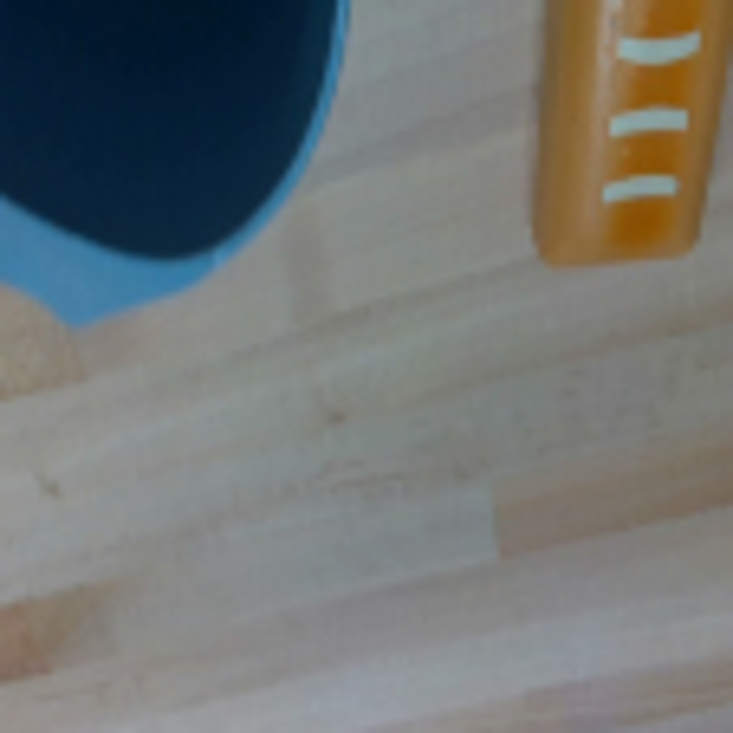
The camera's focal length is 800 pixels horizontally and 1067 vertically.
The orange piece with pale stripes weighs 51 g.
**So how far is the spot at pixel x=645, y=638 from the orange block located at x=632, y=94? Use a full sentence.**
Going straight from the spot at pixel x=645, y=638 to the orange block located at x=632, y=94 covers 215 mm.

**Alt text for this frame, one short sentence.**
A blue object with a dark interior and an orange striped piece at the top of a light wooden surface.

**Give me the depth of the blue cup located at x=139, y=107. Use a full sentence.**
Measured from the camera, the blue cup located at x=139, y=107 is 156 mm away.

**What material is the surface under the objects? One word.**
Wood

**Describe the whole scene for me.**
A blurry close view of a pale striped wooden surface, mostly empty. A blue rounded object with a very dark inside is cut off at the top left, with a bit of something tan beside it at the left edge. An orange bar-shaped piece with three pale stripes comes in from the top right.

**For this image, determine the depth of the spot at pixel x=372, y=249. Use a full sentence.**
The spot at pixel x=372, y=249 is at a depth of 260 mm.

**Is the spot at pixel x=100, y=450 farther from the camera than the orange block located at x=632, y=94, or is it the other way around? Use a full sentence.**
Between the spot at pixel x=100, y=450 and the orange block located at x=632, y=94, the more distant from the lens is the spot at pixel x=100, y=450.

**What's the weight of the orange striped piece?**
51 g

